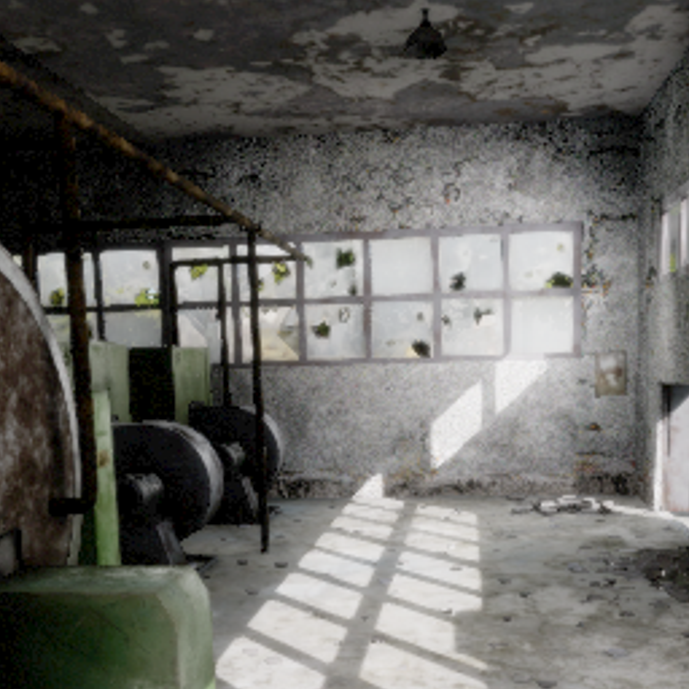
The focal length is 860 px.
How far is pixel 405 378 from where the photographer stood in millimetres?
16708

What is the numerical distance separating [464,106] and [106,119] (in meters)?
6.16

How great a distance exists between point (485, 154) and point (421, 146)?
120 centimetres

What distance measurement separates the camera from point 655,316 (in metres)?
14.6

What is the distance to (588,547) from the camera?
37.7 feet

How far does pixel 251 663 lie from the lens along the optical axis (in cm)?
737

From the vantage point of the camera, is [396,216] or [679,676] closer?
[679,676]

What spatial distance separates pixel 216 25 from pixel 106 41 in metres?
1.59

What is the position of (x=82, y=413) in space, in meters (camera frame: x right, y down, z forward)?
(-1.96, 0.56, 6.52)

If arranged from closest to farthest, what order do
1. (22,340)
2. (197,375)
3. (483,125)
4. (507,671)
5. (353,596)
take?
(22,340) → (507,671) → (353,596) → (197,375) → (483,125)

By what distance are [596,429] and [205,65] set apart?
921cm

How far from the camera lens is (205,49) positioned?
12.6m

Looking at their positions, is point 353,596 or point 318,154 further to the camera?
point 318,154

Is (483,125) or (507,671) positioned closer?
(507,671)

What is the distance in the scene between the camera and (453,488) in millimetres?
16509

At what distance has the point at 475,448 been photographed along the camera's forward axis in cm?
1648

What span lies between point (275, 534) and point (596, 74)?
863 cm

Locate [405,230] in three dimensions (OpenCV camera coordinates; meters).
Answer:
(1.18, -2.00, 16.82)

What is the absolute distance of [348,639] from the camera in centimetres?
796

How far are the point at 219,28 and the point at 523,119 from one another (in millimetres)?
6650

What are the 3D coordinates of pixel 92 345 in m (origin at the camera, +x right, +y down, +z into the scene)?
(-3.22, 0.11, 11.31)

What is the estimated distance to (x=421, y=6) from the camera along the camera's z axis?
37.0 ft

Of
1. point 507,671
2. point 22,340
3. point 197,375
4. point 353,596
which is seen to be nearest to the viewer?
point 22,340
